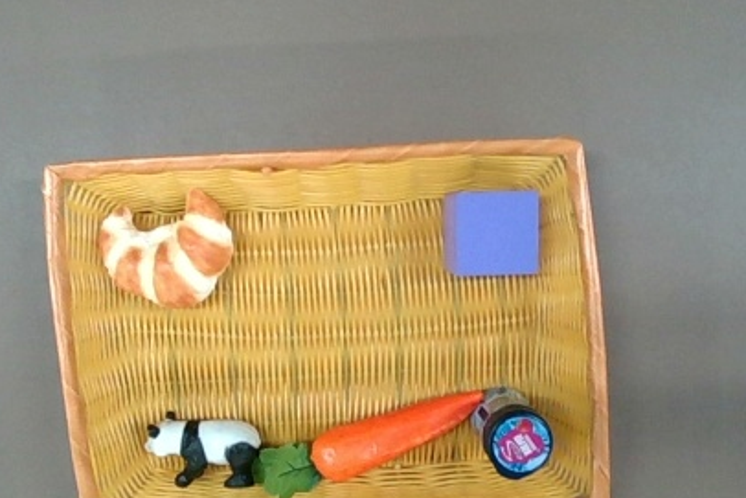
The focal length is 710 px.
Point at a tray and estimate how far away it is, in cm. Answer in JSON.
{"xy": [63, 337], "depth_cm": 51.4}
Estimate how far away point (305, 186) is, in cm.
54.4
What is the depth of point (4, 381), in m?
0.582
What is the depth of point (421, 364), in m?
0.581
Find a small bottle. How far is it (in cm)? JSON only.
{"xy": [517, 441], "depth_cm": 50.1}
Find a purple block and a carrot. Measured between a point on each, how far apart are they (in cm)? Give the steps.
Purple block: at (493, 234), depth ≈ 51.5 cm
Carrot: at (395, 430), depth ≈ 55.8 cm
Offset across the image ≈ 16.6 cm
Depth offset = 55.8 - 51.5 = 4.3 cm
Total distance = √(offset across the image² + depth offset²) = √(16.6² + 4.3²) = 17.1 cm
